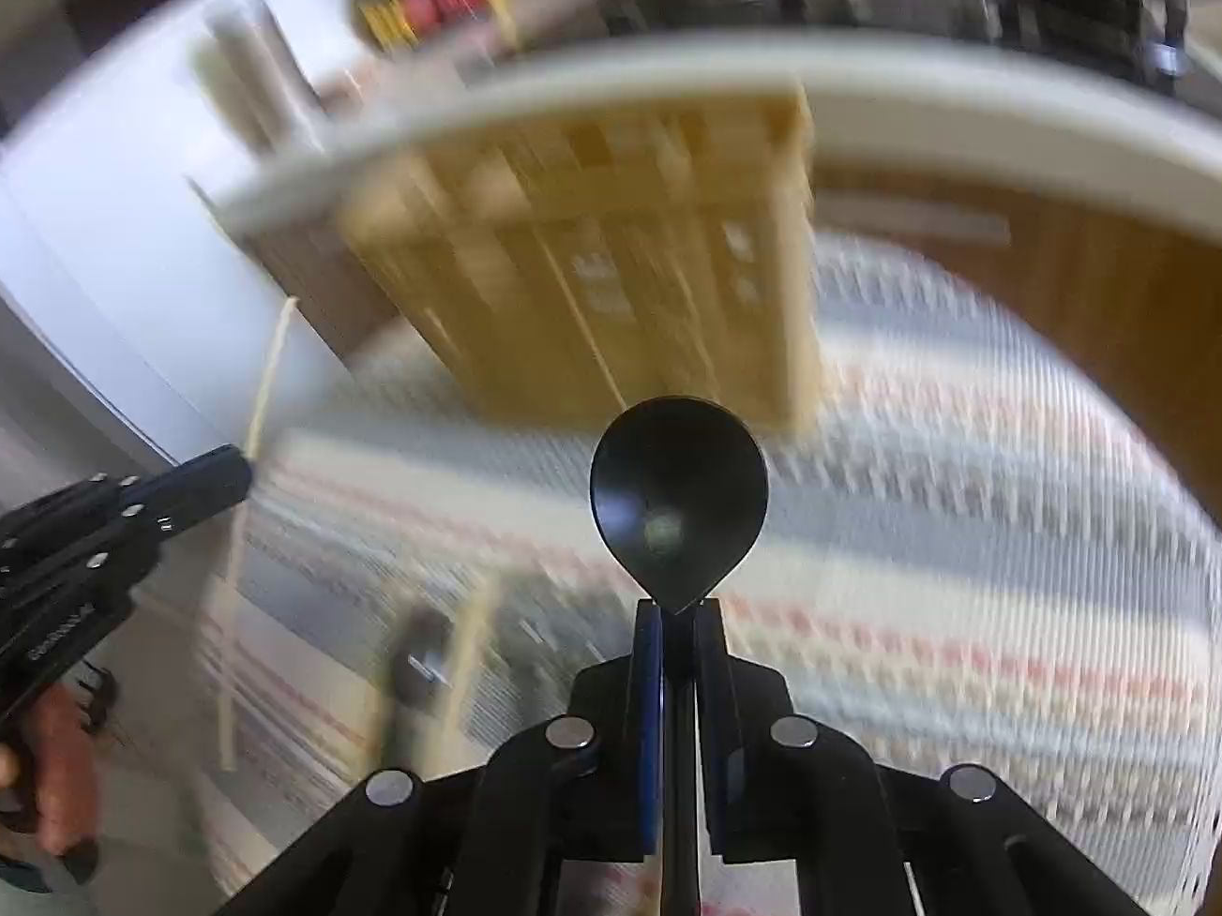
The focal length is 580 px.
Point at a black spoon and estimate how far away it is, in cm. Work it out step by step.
Location: (678, 471)
Edge pixels: (610, 424), (743, 557)
Size in the image = sqrt((743 - 610)^2 + (557 - 424)^2) = 188 px
Real size: about 3.8 cm
Depth = focal length * real size / size in the image = 580 * 3.8 / 188 = 11.7 cm
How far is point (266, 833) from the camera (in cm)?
22.0
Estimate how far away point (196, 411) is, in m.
0.487
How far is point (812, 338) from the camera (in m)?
0.271
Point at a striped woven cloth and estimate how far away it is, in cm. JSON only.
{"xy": [980, 573], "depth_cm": 21.9}
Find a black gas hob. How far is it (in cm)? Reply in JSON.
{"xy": [782, 1], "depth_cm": 36.9}
